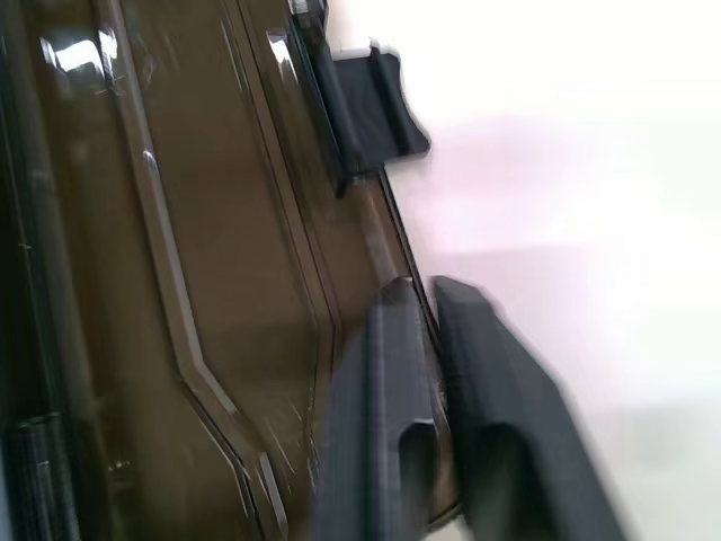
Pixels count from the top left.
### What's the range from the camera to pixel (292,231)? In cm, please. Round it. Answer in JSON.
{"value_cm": 10}

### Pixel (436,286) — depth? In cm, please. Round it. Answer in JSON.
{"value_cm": 9}

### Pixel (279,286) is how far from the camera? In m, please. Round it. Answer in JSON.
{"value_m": 0.10}

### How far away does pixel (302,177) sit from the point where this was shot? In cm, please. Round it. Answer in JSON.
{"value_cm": 11}

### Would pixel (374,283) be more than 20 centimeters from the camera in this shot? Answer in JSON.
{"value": false}

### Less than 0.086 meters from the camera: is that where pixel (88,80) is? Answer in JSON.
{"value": false}

